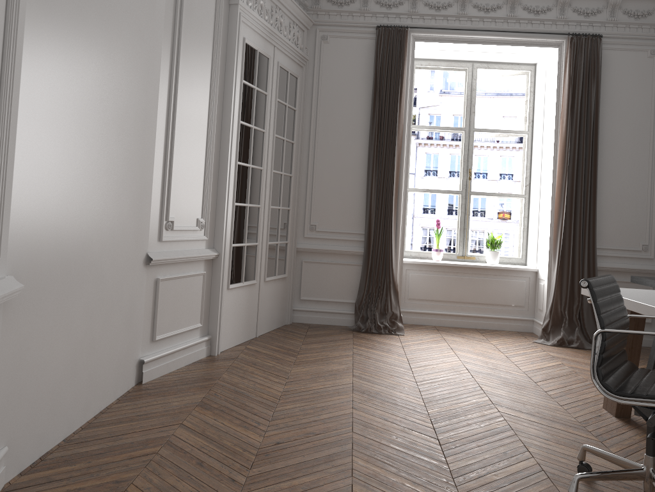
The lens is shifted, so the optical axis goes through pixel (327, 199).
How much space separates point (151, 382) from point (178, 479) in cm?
136

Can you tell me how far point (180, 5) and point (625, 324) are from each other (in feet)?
10.6

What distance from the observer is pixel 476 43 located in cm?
591

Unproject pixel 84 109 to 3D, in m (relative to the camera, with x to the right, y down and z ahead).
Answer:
(-1.14, -0.42, 2.65)

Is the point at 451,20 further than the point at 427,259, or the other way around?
the point at 427,259

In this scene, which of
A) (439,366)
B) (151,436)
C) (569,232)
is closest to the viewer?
(151,436)

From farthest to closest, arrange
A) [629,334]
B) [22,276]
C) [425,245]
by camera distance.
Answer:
[425,245] > [629,334] > [22,276]

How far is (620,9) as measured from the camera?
5.83 meters

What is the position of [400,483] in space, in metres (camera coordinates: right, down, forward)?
(0.31, 1.20, 2.40)

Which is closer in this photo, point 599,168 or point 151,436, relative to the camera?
point 151,436

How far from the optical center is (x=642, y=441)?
3.07 meters

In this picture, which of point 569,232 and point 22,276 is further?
point 569,232

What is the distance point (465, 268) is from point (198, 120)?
348 cm

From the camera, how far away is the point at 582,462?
2601 mm

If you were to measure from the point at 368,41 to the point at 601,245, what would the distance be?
3197mm

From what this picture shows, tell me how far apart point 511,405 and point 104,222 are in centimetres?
267

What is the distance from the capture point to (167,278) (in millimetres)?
3790

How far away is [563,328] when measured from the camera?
553cm

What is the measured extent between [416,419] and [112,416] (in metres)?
1.65

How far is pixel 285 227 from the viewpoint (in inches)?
221

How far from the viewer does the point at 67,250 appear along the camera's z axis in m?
2.58

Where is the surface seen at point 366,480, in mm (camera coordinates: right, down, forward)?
(165, 1194, 2408)

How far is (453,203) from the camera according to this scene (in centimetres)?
938
